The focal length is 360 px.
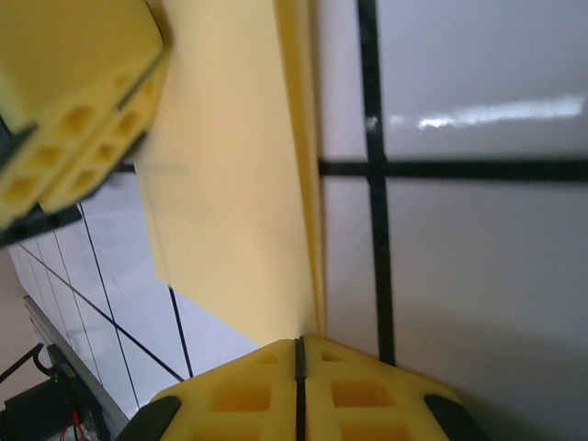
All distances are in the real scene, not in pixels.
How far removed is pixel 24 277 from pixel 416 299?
65.1cm

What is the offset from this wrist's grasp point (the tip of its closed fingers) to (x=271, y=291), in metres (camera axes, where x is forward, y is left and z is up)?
(0.005, 0.008, 0.016)

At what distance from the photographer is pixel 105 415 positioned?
360 millimetres

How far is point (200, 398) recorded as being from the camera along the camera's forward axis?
6.3 cm

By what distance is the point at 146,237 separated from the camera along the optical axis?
152mm

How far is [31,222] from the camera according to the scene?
0.122 meters

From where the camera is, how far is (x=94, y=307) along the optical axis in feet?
0.859

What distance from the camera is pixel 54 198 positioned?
10.7 centimetres

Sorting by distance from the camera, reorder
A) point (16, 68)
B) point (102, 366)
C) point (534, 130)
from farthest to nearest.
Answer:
point (102, 366)
point (16, 68)
point (534, 130)

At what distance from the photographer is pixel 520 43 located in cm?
4.6

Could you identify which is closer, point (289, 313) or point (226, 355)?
point (289, 313)

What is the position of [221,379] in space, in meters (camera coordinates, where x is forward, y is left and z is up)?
(0.070, 0.014, -0.030)

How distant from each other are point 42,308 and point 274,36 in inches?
22.24

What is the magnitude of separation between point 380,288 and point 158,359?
0.157 metres

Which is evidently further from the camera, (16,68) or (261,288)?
(261,288)

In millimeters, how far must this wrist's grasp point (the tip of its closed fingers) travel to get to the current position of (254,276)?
25

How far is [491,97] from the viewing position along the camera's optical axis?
0.163ft

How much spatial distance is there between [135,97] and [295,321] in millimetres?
73

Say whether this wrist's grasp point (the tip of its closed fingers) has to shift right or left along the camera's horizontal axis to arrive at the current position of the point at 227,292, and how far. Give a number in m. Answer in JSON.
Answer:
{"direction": "left", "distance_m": 0.023}

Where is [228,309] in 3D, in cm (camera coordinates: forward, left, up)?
(11.9, 2.1, -2.8)

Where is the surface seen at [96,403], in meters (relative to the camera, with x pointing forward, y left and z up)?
(0.368, 0.201, -0.184)

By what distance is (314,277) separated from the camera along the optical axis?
85mm

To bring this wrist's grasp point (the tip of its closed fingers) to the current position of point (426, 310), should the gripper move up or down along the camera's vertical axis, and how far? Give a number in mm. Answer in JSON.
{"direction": "up", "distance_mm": 18}

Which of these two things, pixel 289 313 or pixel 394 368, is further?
pixel 289 313

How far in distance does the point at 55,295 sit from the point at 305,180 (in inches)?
15.73

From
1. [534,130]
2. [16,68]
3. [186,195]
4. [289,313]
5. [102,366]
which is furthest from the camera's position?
[102,366]

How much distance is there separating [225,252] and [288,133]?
4.7cm
